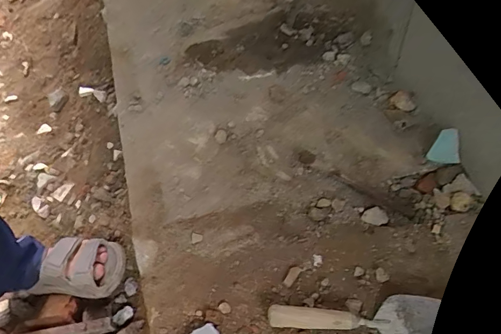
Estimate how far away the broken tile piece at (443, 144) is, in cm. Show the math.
Edge pixels: (444, 129), (444, 164)
Physical size ≈ 6.7 cm
Size in the image = 164 − 129 = 35 px
Focal length ≈ 420 px
Distance from the camera = focal length × physical size / size in the image = 420 × 6.7 / 35 = 80.4 cm
